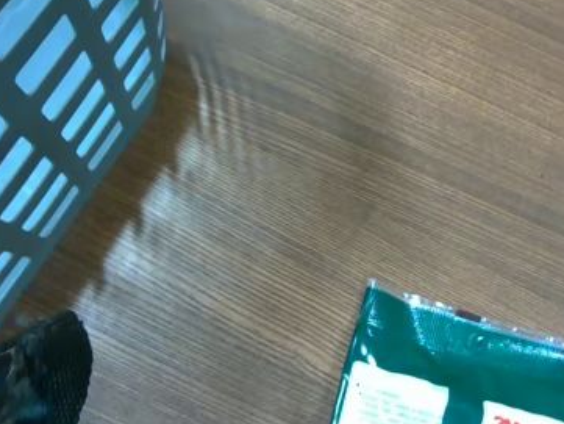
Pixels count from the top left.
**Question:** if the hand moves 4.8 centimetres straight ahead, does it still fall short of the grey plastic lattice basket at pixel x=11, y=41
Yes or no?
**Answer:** Yes.

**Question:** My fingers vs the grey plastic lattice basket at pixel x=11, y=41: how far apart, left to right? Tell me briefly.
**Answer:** 9.8 centimetres to the left, more or less.

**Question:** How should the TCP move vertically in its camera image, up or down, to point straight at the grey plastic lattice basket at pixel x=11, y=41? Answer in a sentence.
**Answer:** Camera frame says up.

